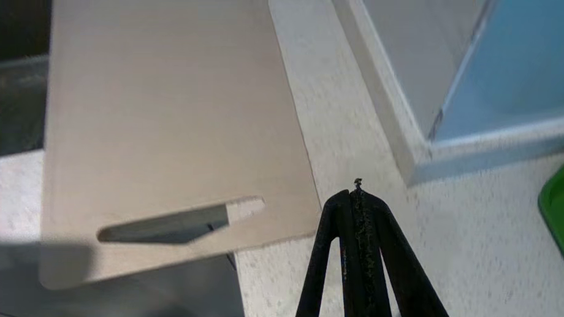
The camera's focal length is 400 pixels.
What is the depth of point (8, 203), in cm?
37.3
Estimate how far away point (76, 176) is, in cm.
37.7
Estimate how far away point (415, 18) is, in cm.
31.0
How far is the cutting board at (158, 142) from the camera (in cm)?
39.5
